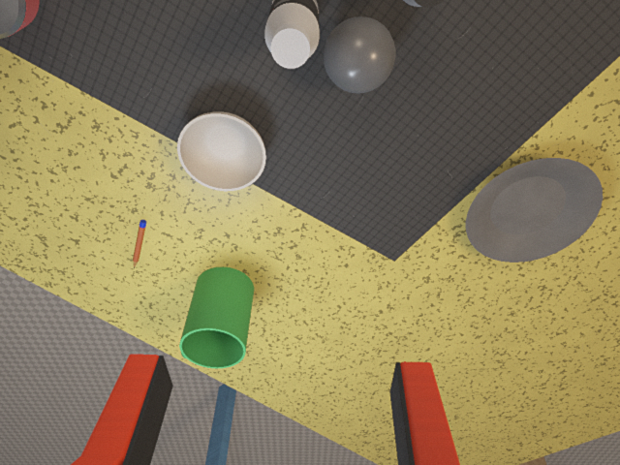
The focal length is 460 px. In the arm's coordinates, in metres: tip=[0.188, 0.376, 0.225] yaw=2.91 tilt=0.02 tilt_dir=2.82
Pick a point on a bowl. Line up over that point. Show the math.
Bowl: pixel (221, 151)
Spot straight below the gripper: (301, 43)
Offset right in the image ≈ -0.095 m
Offset up in the image ≈ -0.153 m
Image right, in the arm's axes = (cos(yaw), sin(yaw)) = (cos(2.91), sin(2.91)) = (-0.973, 0.230)
Image up, in the arm's axes = (-sin(yaw), cos(yaw)) = (-0.230, -0.973)
Move = offset right · image right + offset up · image up = -0.095 · (-0.973, 0.230) + (-0.153) · (-0.230, -0.973) = (0.128, 0.127) m
New position = tip + move = (0.188, 0.376) + (0.128, 0.127) = (0.316, 0.503) m
Distance to move = √(0.128² + 0.127²) = 0.180 m
Lined up before the move (within 0.02 m)? 0.180 ≥ 0.02, so no
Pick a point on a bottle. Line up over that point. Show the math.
Bottle: pixel (293, 31)
Spot straight below the gripper: (301, 43)
Offset right in the image ≈ -0.007 m
Offset up in the image ≈ 0.009 m
Image right, in the arm's axes = (cos(yaw), sin(yaw)) = (cos(2.91), sin(2.91)) = (-0.973, 0.230)
Image up, in the arm's axes = (-sin(yaw), cos(yaw)) = (-0.230, -0.973)
Move = offset right · image right + offset up · image up = -0.007 · (-0.973, 0.230) + 0.009 · (-0.230, -0.973) = (0.005, -0.010) m
New position = tip + move = (0.188, 0.376) + (0.005, -0.010) = (0.193, 0.366) m
Distance to move = √(0.005² + (-0.010)²) = 0.011 m
Lined up before the move (within 0.02 m)? 0.011 < 0.02, so yes
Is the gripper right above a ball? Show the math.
Ball: pixel (359, 54)
Spot straight below the gripper: (301, 43)
Offset right in the image ≈ 0.049 m
Offset up in the image ≈ -0.022 m
Image right, in the arm's axes = (cos(yaw), sin(yaw)) = (cos(2.91), sin(2.91)) = (-0.973, 0.230)
Image up, in the arm's axes = (-sin(yaw), cos(yaw)) = (-0.230, -0.973)
Move = offset right · image right + offset up · image up = 0.049 · (-0.973, 0.230) + (-0.022) · (-0.230, -0.973) = (-0.043, 0.033) m
New position = tip + move = (0.188, 0.376) + (-0.043, 0.033) = (0.145, 0.409) m
Distance to move = √((-0.043)² + 0.033²) = 0.054 m
Lined up (within 0.02 m)? 0.054 ≥ 0.02, so no
